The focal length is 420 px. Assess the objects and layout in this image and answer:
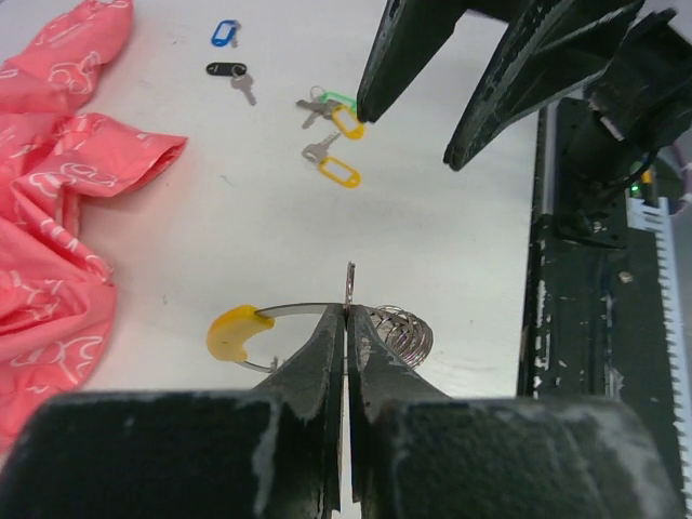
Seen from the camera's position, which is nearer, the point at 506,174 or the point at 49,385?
the point at 49,385

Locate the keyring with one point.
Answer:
[233,330]

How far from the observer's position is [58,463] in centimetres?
3.0

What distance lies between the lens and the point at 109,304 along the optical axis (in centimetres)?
31.8

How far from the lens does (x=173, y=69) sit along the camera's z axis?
500 mm

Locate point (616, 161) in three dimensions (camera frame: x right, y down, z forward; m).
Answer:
(0.251, -0.092, 0.397)

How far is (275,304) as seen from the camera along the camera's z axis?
1.200 feet

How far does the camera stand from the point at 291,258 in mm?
387

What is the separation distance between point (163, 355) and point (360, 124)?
30.6 cm

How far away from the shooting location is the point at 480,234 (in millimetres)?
410

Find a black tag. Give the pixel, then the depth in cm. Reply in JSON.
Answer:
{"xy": [227, 70], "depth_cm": 49.9}

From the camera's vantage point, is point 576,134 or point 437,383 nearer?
point 437,383

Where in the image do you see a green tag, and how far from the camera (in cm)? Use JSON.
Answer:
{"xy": [337, 101], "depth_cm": 48.4}

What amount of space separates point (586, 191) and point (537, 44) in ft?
1.18

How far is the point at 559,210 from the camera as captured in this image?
0.42m

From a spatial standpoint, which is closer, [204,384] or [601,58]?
[601,58]

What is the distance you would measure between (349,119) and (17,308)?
0.35 m

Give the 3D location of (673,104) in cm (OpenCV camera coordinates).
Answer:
(24.9, -12.0, 32.4)

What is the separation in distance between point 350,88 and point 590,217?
11.75 inches

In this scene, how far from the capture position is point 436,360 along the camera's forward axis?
34.9 centimetres
